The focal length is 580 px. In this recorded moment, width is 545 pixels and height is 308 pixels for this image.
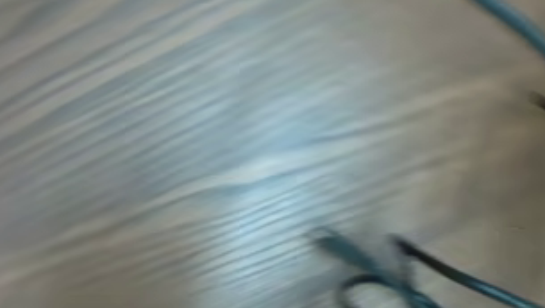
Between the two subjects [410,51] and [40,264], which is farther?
[410,51]

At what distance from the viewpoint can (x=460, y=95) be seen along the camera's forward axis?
0.350 m

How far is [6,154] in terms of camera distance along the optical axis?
31.8 cm

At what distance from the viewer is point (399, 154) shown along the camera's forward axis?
0.340 metres

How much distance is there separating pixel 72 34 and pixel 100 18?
0.056 ft

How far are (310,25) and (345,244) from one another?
0.129 metres

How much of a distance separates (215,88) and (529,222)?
20.7 cm

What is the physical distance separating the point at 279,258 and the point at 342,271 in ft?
0.119

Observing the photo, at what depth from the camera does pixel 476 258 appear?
1.109 ft

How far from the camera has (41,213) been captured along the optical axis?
31.6cm

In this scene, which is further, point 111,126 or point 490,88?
point 490,88

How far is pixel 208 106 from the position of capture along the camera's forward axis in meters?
0.332

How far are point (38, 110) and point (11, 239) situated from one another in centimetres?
6.7

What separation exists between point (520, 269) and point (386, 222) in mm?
91

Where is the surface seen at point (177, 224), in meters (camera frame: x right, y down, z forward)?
(-0.049, 0.038, 0.322)

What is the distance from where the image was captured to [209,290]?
319mm

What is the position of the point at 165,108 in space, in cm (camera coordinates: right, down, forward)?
(-5.7, -2.5, 32.9)

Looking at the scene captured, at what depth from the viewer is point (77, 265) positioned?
31.4 centimetres

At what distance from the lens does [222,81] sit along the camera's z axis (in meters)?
0.334

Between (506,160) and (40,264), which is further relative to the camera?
(506,160)

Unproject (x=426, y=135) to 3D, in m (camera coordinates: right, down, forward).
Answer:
(0.094, -0.011, 0.344)
